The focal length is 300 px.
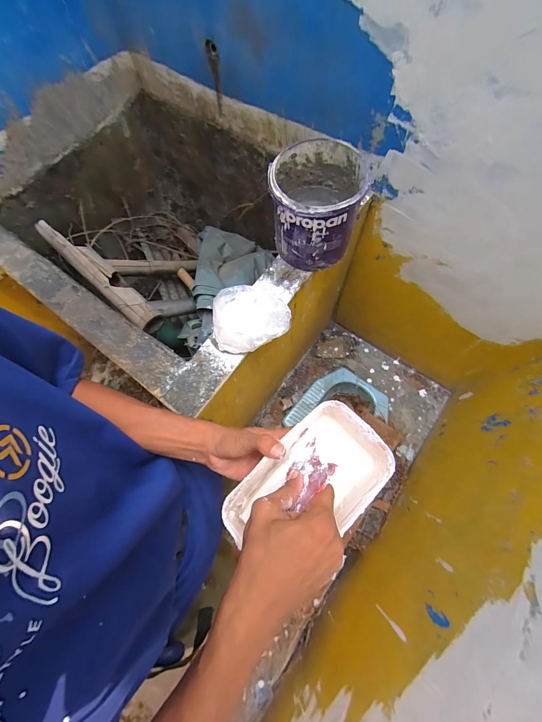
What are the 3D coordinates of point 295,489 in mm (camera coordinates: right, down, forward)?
(23, 125, 294)

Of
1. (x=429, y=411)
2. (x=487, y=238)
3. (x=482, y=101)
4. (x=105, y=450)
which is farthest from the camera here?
(x=429, y=411)

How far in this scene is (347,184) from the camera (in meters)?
0.654

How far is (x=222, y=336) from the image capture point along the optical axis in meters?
0.603

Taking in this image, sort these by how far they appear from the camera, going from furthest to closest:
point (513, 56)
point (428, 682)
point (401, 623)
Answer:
1. point (401, 623)
2. point (428, 682)
3. point (513, 56)

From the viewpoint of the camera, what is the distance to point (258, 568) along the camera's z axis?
0.235 m

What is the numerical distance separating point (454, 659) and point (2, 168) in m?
1.475

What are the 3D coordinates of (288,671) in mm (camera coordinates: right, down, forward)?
(61, 1088, 1074)

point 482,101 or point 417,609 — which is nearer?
point 482,101

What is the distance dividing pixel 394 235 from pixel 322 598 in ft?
4.371

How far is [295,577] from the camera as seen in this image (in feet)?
0.780

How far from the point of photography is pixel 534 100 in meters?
0.459

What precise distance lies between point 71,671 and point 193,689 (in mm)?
86

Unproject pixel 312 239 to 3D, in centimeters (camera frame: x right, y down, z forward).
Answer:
(8.4, -24.9, 60.2)

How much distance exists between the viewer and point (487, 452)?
2.689 ft

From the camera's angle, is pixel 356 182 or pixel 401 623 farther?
pixel 401 623

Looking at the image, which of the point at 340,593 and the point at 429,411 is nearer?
the point at 340,593

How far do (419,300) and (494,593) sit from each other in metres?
0.774

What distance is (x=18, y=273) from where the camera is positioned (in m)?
0.744

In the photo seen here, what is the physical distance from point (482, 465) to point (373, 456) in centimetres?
62.6

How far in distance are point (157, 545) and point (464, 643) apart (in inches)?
23.06

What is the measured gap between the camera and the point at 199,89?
82.3cm

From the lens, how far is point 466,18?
0.442m
